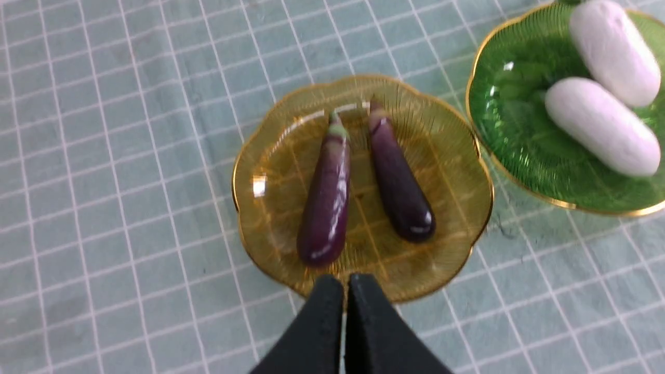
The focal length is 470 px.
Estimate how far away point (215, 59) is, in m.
0.536
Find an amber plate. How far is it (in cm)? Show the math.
Position in the image: (414, 268)
Edges: (232, 180), (493, 194)
Apparent size = sqrt((493 - 232)**2 + (194 - 180)**2) = 261 px
Actual size ~ 25.1 cm
Distance from the camera = focal length * actual size / apparent size = 470 * 25.1 / 261 = 45.2 cm
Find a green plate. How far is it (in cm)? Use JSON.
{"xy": [527, 57], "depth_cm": 48.8}
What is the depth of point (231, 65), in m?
0.533
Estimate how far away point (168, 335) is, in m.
0.450
